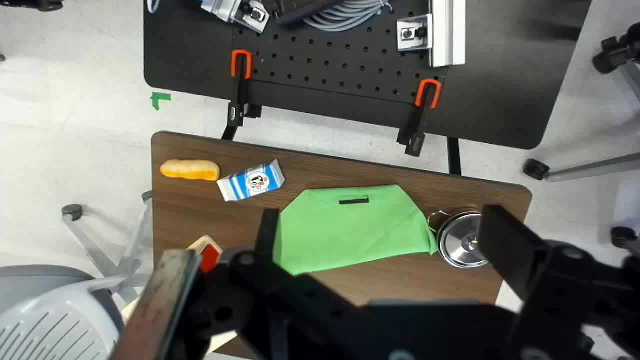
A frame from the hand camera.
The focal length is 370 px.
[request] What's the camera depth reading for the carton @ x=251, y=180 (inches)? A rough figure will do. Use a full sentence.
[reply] The estimated depth of the carton @ x=251, y=180 from the camera is 24 in.
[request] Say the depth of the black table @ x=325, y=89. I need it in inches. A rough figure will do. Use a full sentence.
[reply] The depth of the black table @ x=325, y=89 is 21 in.
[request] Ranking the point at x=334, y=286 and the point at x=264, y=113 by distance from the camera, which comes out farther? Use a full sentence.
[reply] Of the point at x=334, y=286 and the point at x=264, y=113, the camera is farther from the point at x=264, y=113.
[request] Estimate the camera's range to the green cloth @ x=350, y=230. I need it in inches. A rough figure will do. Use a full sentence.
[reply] The depth of the green cloth @ x=350, y=230 is 25 in.
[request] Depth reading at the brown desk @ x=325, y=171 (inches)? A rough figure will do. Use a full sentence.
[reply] The camera sees the brown desk @ x=325, y=171 at a depth of 24 in.
